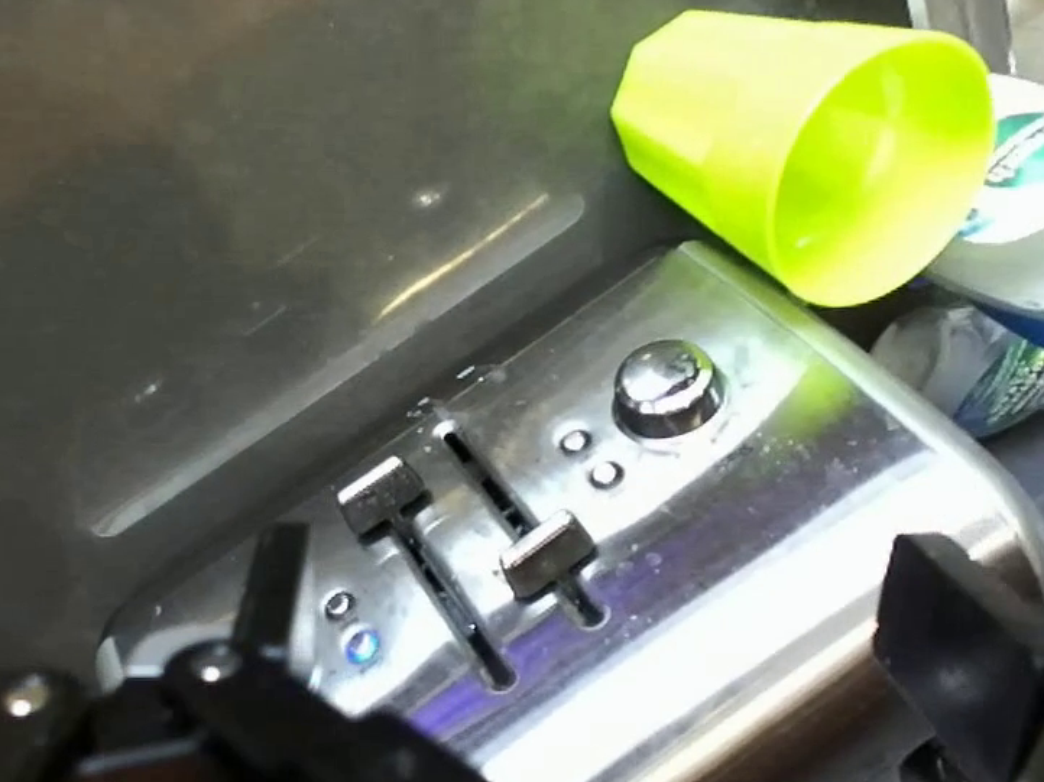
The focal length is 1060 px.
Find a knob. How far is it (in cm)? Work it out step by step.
Pixel: (665, 388)
Endpoints: (615, 390), (723, 390)
Span in the image = 723 - 615 = 108 px
Real span ≈ 3.5 cm
Depth = focal length · real span / span in the image = 1060 · 3.5 / 108 = 34.4 cm
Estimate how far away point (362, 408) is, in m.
0.43
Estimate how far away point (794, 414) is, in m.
0.34
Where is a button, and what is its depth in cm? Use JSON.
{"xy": [362, 645], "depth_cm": 35.1}
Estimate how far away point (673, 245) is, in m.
0.41
